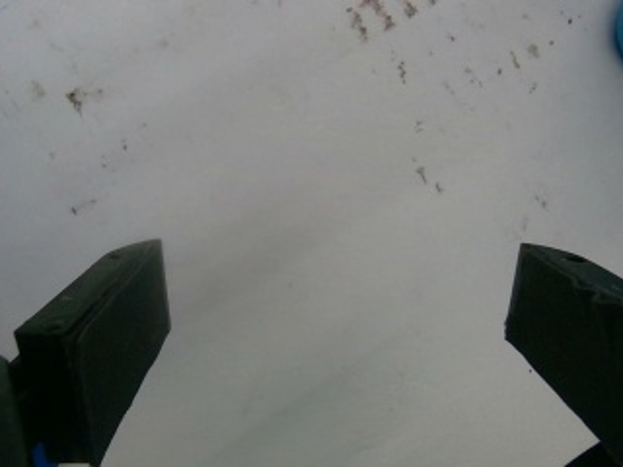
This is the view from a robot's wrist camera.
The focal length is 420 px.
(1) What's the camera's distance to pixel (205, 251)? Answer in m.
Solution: 0.171
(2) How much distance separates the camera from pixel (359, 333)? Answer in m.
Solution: 0.186
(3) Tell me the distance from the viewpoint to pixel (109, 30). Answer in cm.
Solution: 15.9
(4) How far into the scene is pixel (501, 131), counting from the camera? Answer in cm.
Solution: 19.3
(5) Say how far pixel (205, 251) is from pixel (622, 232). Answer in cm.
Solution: 19.7
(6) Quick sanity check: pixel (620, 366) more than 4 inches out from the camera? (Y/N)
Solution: N.
